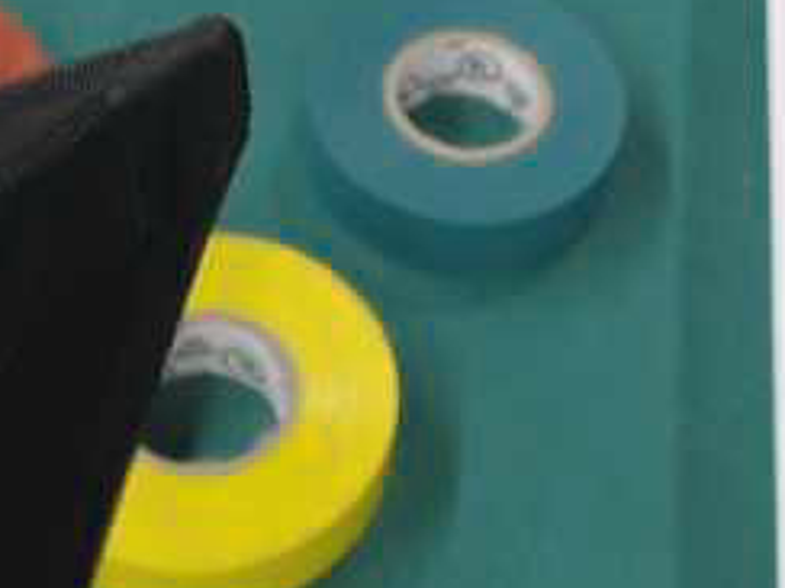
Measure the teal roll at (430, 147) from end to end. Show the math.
Physical size: about 7.0 cm
Opposite edges: (326, 187), (618, 78)
Size in the image = sqrt((618 - 326)^2 + (187 - 78)^2) = 312 px
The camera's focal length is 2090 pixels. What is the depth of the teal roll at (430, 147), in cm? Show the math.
Distance = focal length * physical size / size in the image = 2090 * 7.0 / 312 = 46.9 cm
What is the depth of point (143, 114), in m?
0.132
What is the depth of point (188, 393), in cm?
41.2
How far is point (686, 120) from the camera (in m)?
0.481
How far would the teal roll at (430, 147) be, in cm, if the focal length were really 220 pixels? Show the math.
Distance = focal length * physical size / size in the image = 220 * 7.0 / 312 = 4.9 cm
